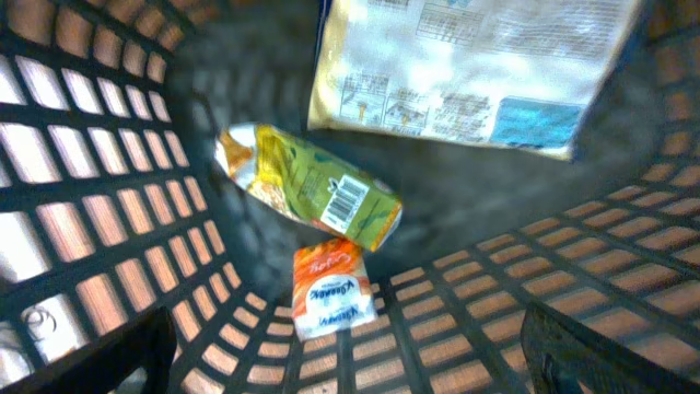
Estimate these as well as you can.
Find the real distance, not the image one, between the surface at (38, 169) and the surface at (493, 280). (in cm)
approx. 24.6 cm

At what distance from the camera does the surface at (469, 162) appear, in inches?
approx. 11.5 in

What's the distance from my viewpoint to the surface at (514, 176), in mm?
approx. 293 mm

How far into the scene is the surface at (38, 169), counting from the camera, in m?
approx. 0.147 m

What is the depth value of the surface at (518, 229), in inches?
approx. 11.1 in

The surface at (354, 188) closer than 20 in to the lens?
yes

